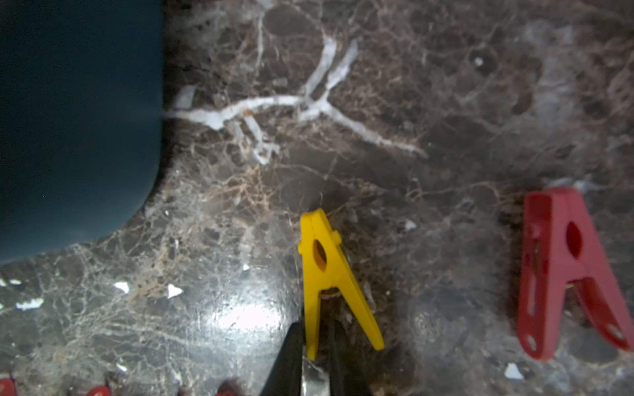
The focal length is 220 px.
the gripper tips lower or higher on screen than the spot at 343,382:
higher
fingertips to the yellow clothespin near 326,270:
0.029 m
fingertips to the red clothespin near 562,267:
0.091 m
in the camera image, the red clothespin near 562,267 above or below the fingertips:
above
